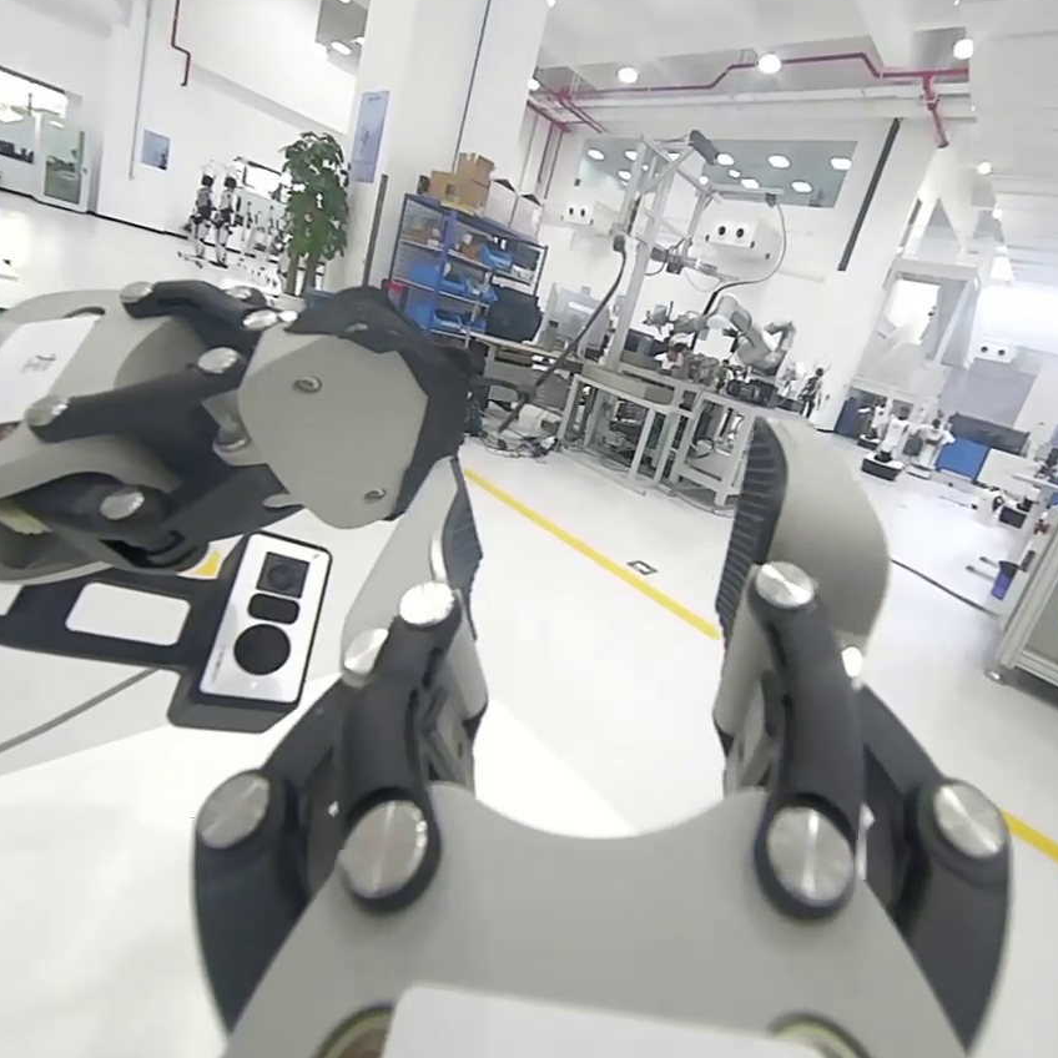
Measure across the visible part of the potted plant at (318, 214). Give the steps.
Actual size ≈ 54.1 cm
Endpoints: (286, 214), (348, 215)
Size in the image = √((348 − 286)² + (215 − 214)²) = 62 px
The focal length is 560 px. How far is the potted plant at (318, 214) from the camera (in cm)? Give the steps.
Depth = focal length × actual size / size in the image = 560 × 54.1 / 62 = 488.6 cm
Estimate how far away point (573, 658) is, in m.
1.876
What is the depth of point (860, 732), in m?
0.067
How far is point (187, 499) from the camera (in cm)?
12.2
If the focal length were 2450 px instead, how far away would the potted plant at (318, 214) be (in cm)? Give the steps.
Depth = focal length × actual size / size in the image = 2450 × 54.1 / 62 = 2137.8 cm
